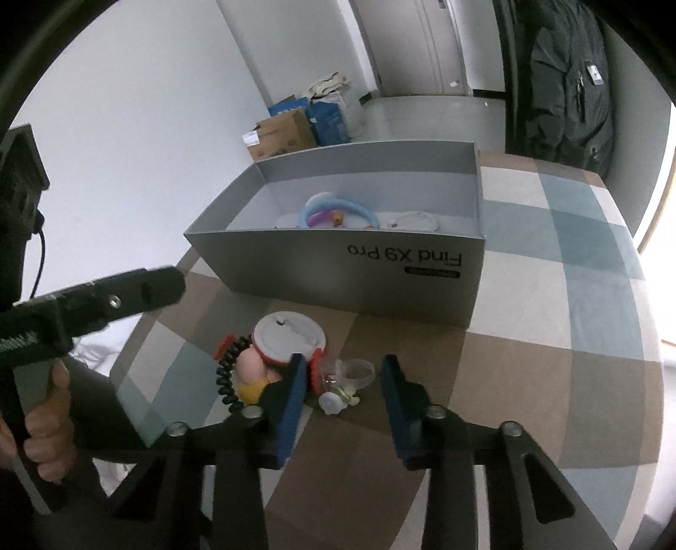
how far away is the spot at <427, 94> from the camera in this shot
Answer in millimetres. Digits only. 1742
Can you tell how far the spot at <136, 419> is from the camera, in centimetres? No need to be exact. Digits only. 14
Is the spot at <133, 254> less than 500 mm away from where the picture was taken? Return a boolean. false
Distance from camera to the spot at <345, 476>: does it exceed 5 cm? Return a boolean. true
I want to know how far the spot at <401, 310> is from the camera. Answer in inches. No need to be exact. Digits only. 5
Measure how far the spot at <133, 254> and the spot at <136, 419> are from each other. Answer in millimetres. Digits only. 880
